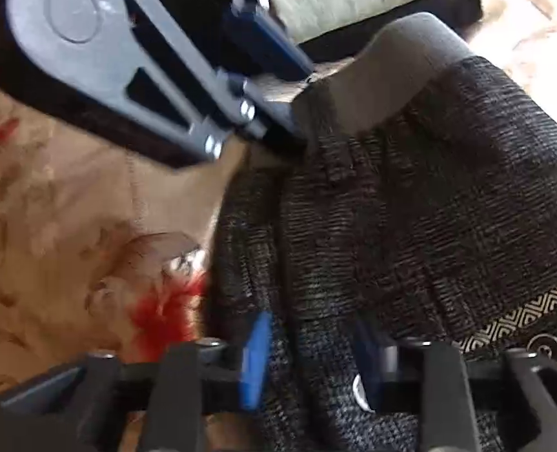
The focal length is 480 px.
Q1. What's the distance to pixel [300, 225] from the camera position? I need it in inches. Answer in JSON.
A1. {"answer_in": 7.1}

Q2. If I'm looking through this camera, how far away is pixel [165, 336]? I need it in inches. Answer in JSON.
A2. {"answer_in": 7.0}

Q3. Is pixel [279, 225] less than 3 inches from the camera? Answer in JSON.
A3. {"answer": false}

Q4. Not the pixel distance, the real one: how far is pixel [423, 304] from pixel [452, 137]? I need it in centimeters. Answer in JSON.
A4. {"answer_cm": 6.7}

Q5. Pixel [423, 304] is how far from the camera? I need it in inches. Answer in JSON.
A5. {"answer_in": 6.0}

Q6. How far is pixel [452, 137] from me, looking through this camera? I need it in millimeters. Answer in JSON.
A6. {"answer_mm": 175}

